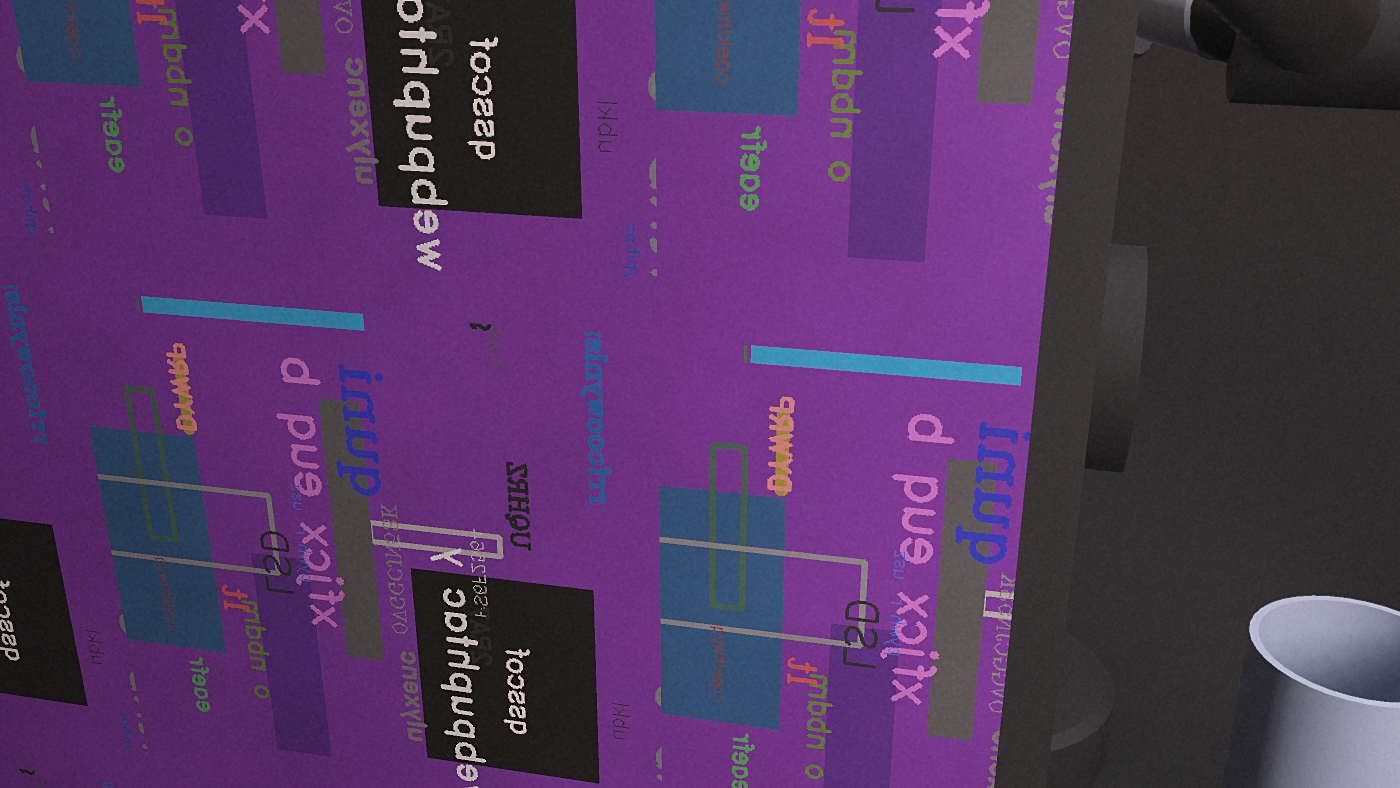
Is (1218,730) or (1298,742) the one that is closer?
(1298,742)

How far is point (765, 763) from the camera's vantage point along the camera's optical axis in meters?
0.26

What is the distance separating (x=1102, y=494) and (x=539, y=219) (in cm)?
63.3

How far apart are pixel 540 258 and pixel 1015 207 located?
0.08 metres

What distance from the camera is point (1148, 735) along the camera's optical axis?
1.910 ft

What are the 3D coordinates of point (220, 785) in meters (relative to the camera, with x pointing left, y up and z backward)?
(0.102, -0.083, -0.290)

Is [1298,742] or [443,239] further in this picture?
[1298,742]

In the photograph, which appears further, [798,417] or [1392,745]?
[1392,745]

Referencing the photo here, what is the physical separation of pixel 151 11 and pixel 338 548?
0.331ft

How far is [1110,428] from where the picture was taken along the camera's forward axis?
18.70 inches

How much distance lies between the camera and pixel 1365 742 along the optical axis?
44.6 centimetres

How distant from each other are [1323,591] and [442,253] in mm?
598

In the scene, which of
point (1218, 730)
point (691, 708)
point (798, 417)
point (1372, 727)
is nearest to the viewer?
point (798, 417)

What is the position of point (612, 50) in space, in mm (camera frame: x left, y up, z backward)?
(14, 53, -213)

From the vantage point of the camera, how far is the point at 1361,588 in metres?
0.70

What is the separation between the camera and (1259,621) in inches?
19.21

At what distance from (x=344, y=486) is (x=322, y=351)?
0.03 meters

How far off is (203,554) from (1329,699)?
35.8cm

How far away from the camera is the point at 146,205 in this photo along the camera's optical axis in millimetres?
242

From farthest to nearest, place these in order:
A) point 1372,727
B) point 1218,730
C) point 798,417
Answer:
point 1218,730 → point 1372,727 → point 798,417

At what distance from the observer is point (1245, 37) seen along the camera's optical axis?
0.69m

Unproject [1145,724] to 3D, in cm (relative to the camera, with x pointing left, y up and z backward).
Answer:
(-19.2, -14.2, -58.9)

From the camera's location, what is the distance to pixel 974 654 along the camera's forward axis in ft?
0.78
